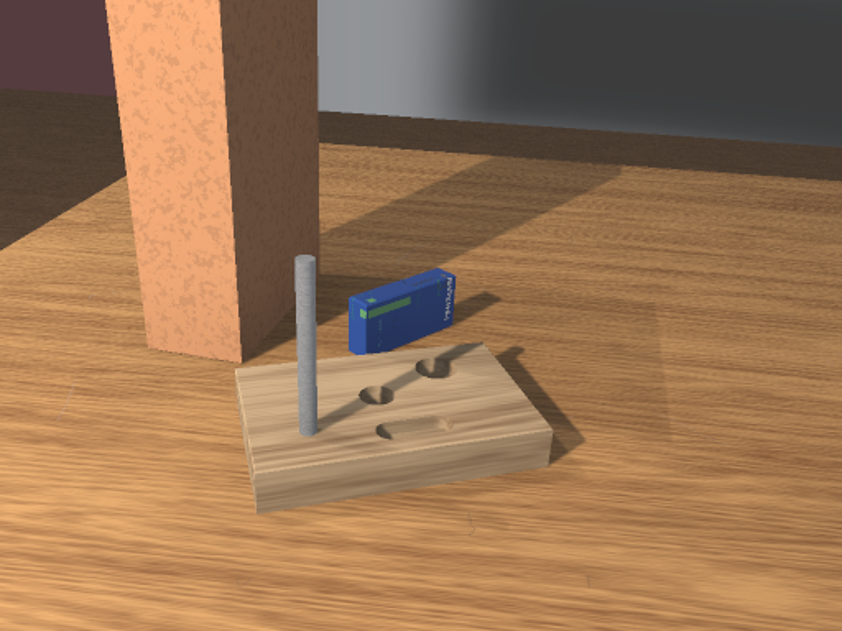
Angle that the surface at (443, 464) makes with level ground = 90°
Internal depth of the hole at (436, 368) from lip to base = 6 mm
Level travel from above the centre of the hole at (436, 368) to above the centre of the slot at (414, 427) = 43 mm
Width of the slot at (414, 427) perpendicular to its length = 11 mm
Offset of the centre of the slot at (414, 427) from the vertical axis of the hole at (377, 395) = 24 mm
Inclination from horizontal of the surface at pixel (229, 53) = 89°
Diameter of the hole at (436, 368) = 17 mm
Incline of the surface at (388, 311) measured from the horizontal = 90°
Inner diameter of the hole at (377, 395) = 14 mm
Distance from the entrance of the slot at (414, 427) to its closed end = 6 mm
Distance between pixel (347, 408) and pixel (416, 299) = 88 mm
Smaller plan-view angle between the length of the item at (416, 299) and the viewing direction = 45°
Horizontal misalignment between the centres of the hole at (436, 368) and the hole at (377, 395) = 32 mm
